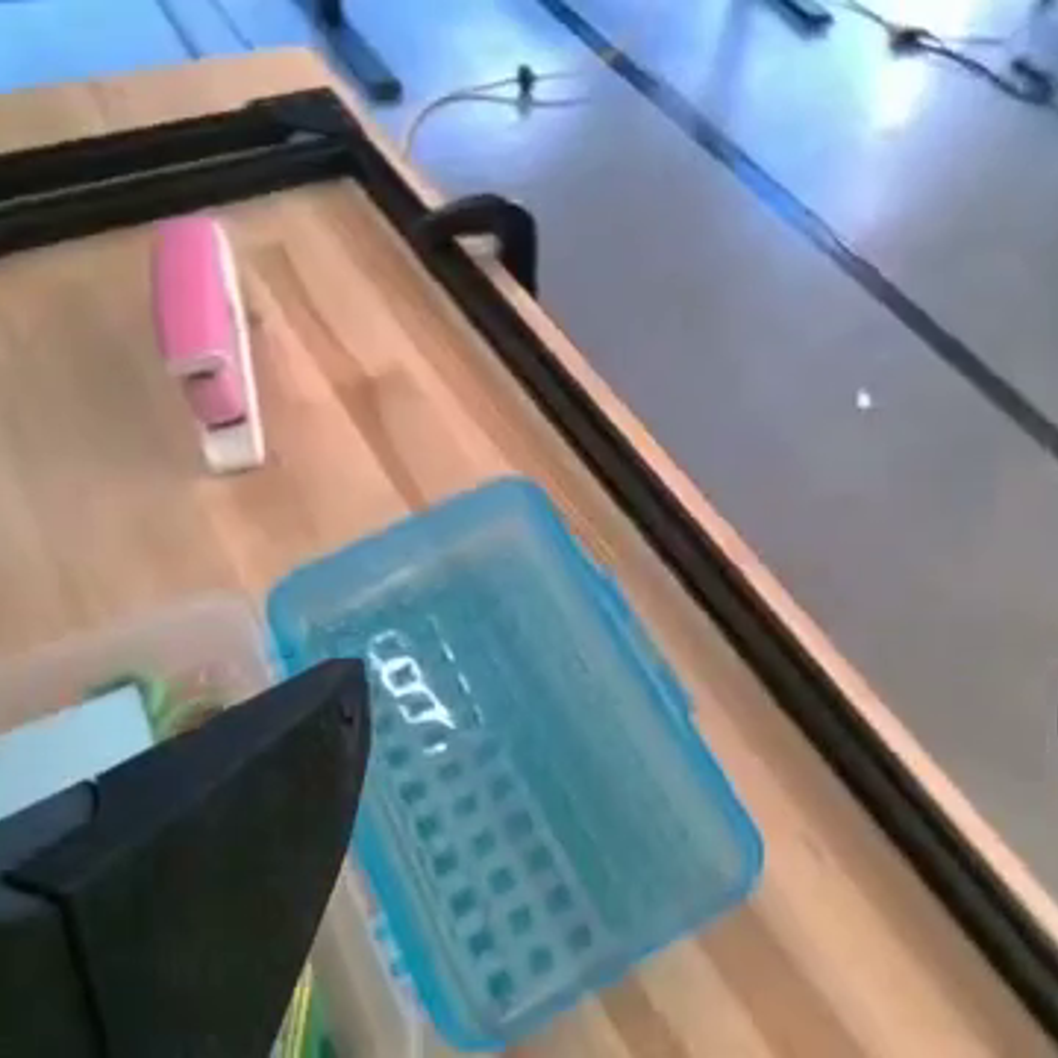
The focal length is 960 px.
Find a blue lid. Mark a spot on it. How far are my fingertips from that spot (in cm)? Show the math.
Where the fingertips would meet: pixel (733, 698), depth ≈ 10.9 cm
Blue lid: pixel (553, 827), depth ≈ 39.3 cm
Ahead = object depth - fingertip depth = 39.3 - 10.9 = 28.4 cm
Right of the fingertips ≈ -4.6 cm
Down from the fingertips ≈ 10.1 cm
Total distance = √(ahead² + right² + down²) = √(28.4² + (-4.6)² + 10.1²) = 30.5 cm
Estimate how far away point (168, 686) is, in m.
0.389
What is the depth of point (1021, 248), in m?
2.345
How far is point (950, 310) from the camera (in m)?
2.157
